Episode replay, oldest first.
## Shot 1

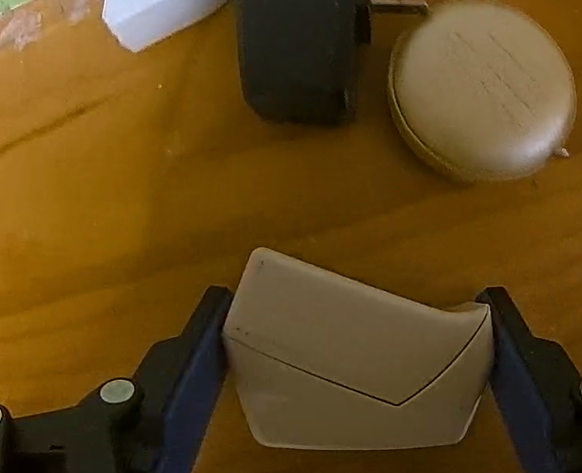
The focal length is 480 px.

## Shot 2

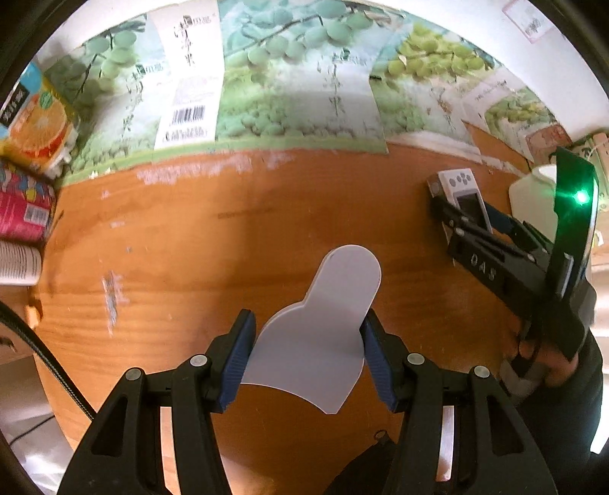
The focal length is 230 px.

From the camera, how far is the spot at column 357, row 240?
About 18.3 cm
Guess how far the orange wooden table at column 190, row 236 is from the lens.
About 16.3 cm
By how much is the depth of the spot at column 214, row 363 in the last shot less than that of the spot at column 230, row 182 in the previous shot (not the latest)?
6.2 cm
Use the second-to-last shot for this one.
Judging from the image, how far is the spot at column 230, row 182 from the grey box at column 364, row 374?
About 6.6 cm
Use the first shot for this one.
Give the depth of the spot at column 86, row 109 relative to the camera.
About 14.0 cm
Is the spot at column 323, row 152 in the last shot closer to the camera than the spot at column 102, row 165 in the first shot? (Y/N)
N
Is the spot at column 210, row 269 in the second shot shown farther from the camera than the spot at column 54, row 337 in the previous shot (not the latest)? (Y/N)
Y
